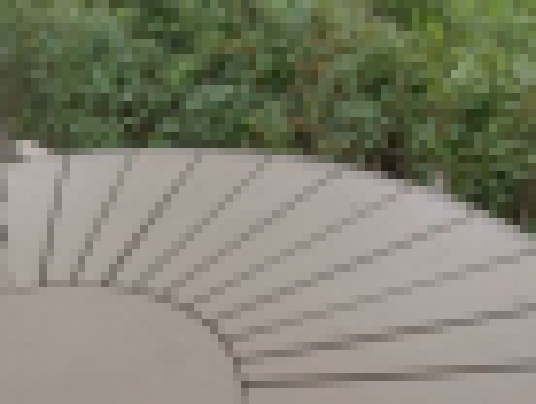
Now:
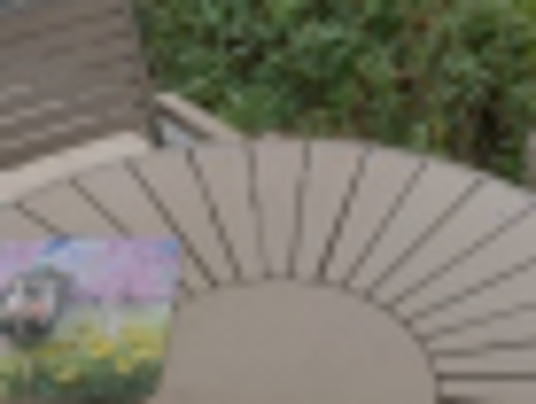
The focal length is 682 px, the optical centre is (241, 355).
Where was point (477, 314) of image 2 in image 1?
[311, 307]
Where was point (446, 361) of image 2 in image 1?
[257, 364]
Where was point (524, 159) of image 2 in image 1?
hidden
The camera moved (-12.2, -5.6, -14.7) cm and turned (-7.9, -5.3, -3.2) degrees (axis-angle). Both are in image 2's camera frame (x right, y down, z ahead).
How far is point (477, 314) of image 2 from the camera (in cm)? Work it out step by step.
In image 1: (311, 307)
Lens distortion: too large to triangulate
Depth ≈ 59.6 cm
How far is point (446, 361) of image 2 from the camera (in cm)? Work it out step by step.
In image 1: (257, 364)
Lens distortion: too large to triangulate
Depth ≈ 55.4 cm
